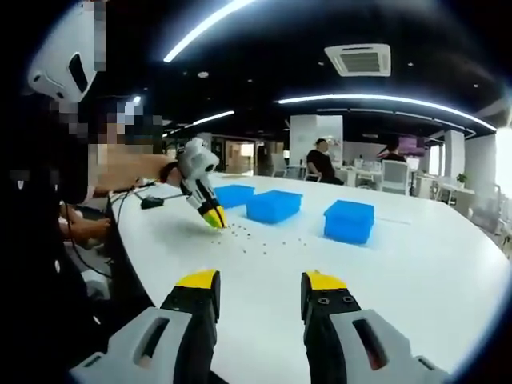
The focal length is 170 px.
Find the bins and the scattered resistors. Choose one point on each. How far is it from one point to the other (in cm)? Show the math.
Bins: at (274, 206), depth ≈ 43.5 cm
Scattered resistors: at (264, 244), depth ≈ 33.7 cm
Gap in the image plane ≈ 7.5 cm
Depth gap = 43.5 - 33.7 = 9.8 cm
Distance = √(gap in the image plane² + depth gap²) = √(7.5² + 9.8²) = 12.3 cm
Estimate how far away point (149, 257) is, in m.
0.25
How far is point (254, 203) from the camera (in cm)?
47.3
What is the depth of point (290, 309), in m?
0.17
